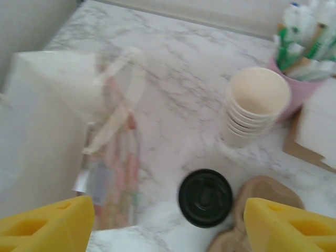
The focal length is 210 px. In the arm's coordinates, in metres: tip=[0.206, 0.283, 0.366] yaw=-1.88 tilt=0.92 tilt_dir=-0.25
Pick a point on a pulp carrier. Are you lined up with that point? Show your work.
Pulp carrier: at (262, 186)
Going straight down, the gripper lands at: (183, 225)
Error right in the picture ≈ 0.143 m
Error up in the picture ≈ 0.062 m
Picture right, in the arm's axes = (cos(yaw), sin(yaw)) = (cos(-1.88), sin(-1.88)) = (-0.304, -0.953)
Picture up, in the arm's axes = (-sin(yaw), cos(yaw)) = (0.953, -0.304)
Move = error right × picture right + error up × picture up = 0.143 × (-0.304, -0.953) + 0.062 × (0.953, -0.304) = (0.016, -0.155) m
Goal = tip + move = (0.206, 0.283) + (0.016, -0.155) = (0.222, 0.128) m
Distance to move = √(0.016² + (-0.155)²) = 0.156 m
Lined up (within 0.02 m)? 0.156 ≥ 0.02, so no
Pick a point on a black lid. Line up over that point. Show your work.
Black lid: at (204, 198)
Going straight down, the gripper lands at: (183, 225)
Error right in the picture ≈ 0.037 m
Error up in the picture ≈ 0.036 m
Picture right, in the arm's axes = (cos(yaw), sin(yaw)) = (cos(-1.88), sin(-1.88)) = (-0.304, -0.953)
Picture up, in the arm's axes = (-sin(yaw), cos(yaw)) = (0.953, -0.304)
Move = error right × picture right + error up × picture up = 0.037 × (-0.304, -0.953) + 0.036 × (0.953, -0.304) = (0.023, -0.046) m
Goal = tip + move = (0.206, 0.283) + (0.023, -0.046) = (0.229, 0.237) m
Distance to move = √(0.023² + (-0.046)²) = 0.051 m
Lined up before the move (within 0.02 m)? 0.051 ≥ 0.02, so no
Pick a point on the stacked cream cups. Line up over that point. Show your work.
Stacked cream cups: at (257, 102)
Going straight down, the gripper lands at: (183, 225)
Error right in the picture ≈ 0.121 m
Error up in the picture ≈ 0.167 m
Picture right, in the arm's axes = (cos(yaw), sin(yaw)) = (cos(-1.88), sin(-1.88)) = (-0.304, -0.953)
Picture up, in the arm's axes = (-sin(yaw), cos(yaw)) = (0.953, -0.304)
Move = error right × picture right + error up × picture up = 0.121 × (-0.304, -0.953) + 0.167 × (0.953, -0.304) = (0.122, -0.166) m
Goal = tip + move = (0.206, 0.283) + (0.122, -0.166) = (0.328, 0.117) m
Distance to move = √(0.122² + (-0.166)²) = 0.206 m
Lined up before the move (within 0.02 m)? 0.206 ≥ 0.02, so no
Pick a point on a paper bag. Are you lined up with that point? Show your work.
Paper bag: at (47, 131)
Going straight down, the gripper lands at: (183, 225)
Error right in the picture ≈ -0.213 m
Error up in the picture ≈ 0.134 m
Picture right, in the arm's axes = (cos(yaw), sin(yaw)) = (cos(-1.88), sin(-1.88)) = (-0.304, -0.953)
Picture up, in the arm's axes = (-sin(yaw), cos(yaw)) = (0.953, -0.304)
Move = error right × picture right + error up × picture up = -0.213 × (-0.304, -0.953) + 0.134 × (0.953, -0.304) = (0.192, 0.162) m
Goal = tip + move = (0.206, 0.283) + (0.192, 0.162) = (0.398, 0.445) m
Distance to move = √(0.192² + 0.162²) = 0.251 m
Lined up (within 0.02 m)? 0.251 ≥ 0.02, so no
